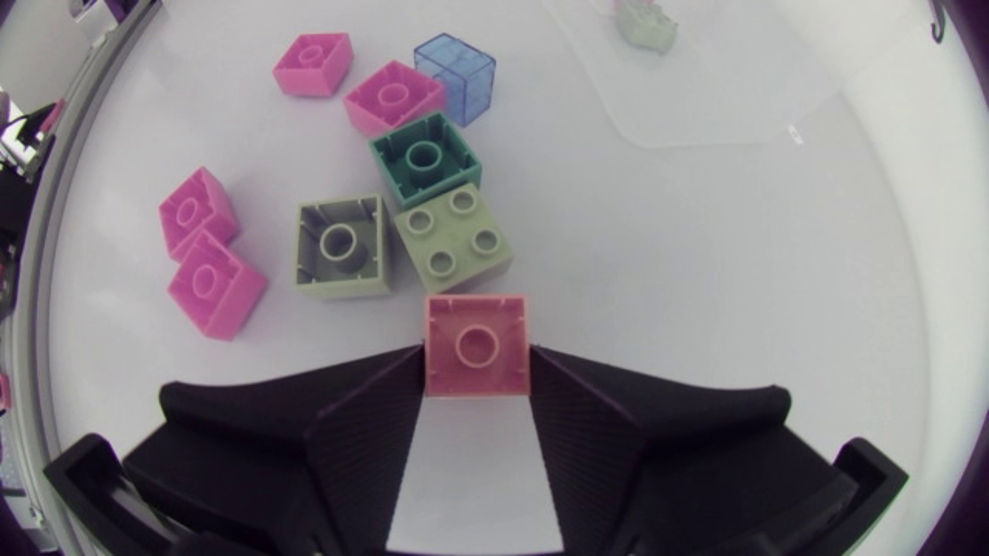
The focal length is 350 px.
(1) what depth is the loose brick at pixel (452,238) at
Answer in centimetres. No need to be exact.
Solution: 12 centimetres, roughly.
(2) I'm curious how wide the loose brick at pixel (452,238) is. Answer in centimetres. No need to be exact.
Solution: Somewhere near 3 centimetres.
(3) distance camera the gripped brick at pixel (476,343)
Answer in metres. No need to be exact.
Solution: Somewhere near 0.13 metres.
